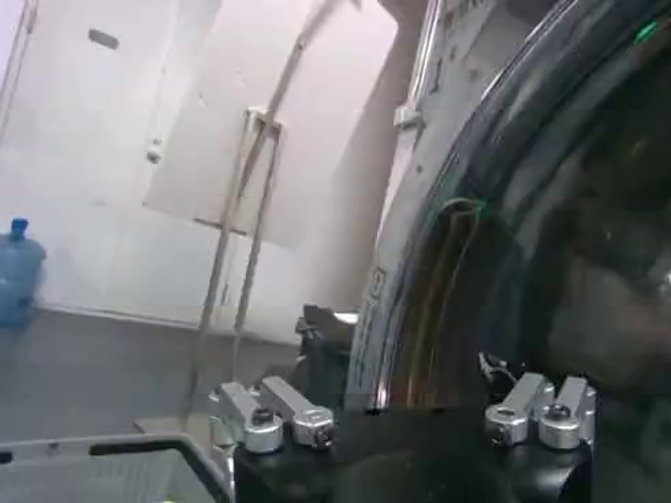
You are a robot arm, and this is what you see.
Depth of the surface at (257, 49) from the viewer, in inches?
It's 52.3in away.
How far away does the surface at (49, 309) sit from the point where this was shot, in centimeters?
Its depth is about 289.1cm.
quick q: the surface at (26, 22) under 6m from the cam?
yes
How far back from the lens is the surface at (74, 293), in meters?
I'd say 2.944m.
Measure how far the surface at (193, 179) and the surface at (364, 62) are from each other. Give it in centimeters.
Best guess: 69.8cm.
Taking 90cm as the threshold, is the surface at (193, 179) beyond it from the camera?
yes
